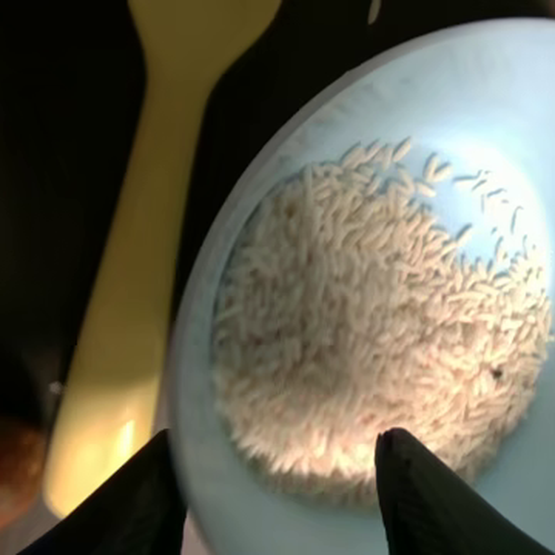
- Moving 7 cm along the pointing direction, do the gripper's fingertips overshoot the white-and-light-blue bowl at pixel <543, 100>?
A) Yes
B) No
- A
- Left or right in the image: which way should the white-and-light-blue bowl at pixel <543, 100> be moved to line up with the gripper?
A) left
B) right
- A
- Taking the white-and-light-blue bowl at pixel <543, 100> as the reference point, is the pale yellow spoon at pixel <198, 33> to the right or to the left in the picture?
A) right
B) left
- B
